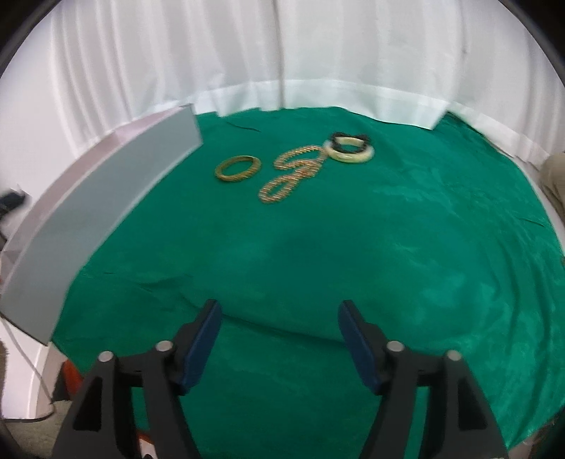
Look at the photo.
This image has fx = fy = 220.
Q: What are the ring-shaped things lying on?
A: They are lying on a green cloth spread over a flat surface.
Q: At what distance from the camera does the green cloth at (354, 264) appear in centimetres?
A: 17.6 centimetres
Q: What is the distance between the camera and the white box at (105, 197) in centimetres?
A: 25.6 centimetres
Q: How far does the point at (200, 361) lie from the point of view of this shot in centimetres?
A: 7.3 centimetres
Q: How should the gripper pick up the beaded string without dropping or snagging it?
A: Pinch gently and lift slowly.
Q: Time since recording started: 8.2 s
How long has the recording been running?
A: 8.2 seconds
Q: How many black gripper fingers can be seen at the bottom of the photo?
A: There are two black gripper fingers.
